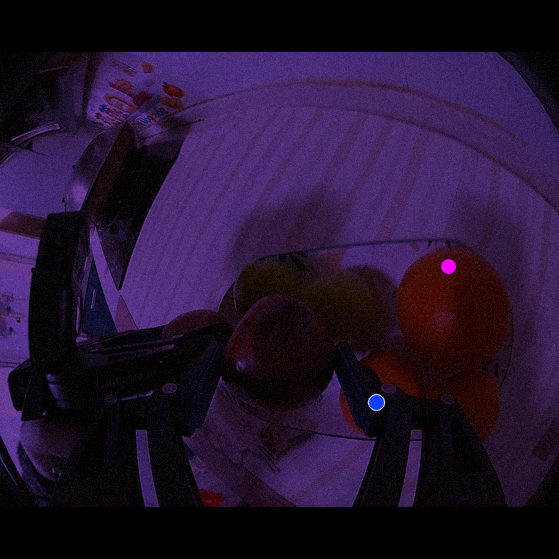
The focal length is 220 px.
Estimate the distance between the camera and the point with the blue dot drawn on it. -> 2.5in.
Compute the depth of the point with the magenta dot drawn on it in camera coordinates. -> Its depth is about 3.5in.
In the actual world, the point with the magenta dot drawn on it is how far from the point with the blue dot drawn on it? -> It comes to 3.2in.
